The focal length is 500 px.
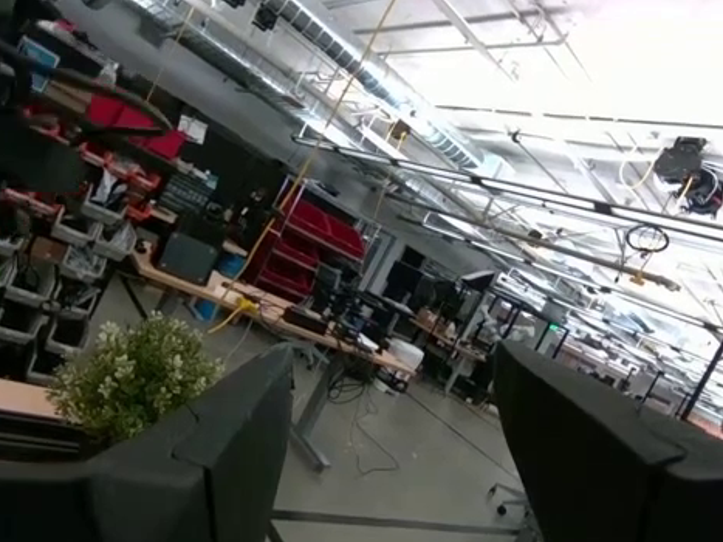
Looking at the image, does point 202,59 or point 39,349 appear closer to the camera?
point 39,349

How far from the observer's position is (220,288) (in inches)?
91.34

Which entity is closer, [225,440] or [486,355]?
[225,440]

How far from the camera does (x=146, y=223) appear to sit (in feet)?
7.08

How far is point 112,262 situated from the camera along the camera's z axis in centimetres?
204.0

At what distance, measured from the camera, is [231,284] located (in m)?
2.49

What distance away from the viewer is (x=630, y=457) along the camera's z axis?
63 millimetres

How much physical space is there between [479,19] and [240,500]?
13.167 feet

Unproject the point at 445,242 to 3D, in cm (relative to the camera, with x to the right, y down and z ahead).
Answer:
(90.1, -31.0, 546.1)

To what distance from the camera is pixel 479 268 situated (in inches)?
214.30

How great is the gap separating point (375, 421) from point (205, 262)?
2.19 metres

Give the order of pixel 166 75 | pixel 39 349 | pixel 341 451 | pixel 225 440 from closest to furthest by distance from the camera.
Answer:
pixel 225 440 < pixel 39 349 < pixel 341 451 < pixel 166 75

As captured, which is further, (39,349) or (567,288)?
(567,288)

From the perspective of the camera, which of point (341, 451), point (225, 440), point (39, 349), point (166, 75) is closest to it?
point (225, 440)

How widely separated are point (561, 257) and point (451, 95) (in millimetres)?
1979

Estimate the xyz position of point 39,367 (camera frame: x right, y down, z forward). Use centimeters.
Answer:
(-132.2, 39.7, 196.9)

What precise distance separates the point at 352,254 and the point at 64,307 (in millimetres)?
3059

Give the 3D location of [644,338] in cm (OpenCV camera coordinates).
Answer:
(268.3, 64.1, 479.3)

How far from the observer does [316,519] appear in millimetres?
2279

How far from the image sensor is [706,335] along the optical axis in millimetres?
4617

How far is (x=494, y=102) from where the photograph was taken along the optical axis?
4.36 m

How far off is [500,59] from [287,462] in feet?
10.56

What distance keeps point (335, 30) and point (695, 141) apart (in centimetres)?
276.6
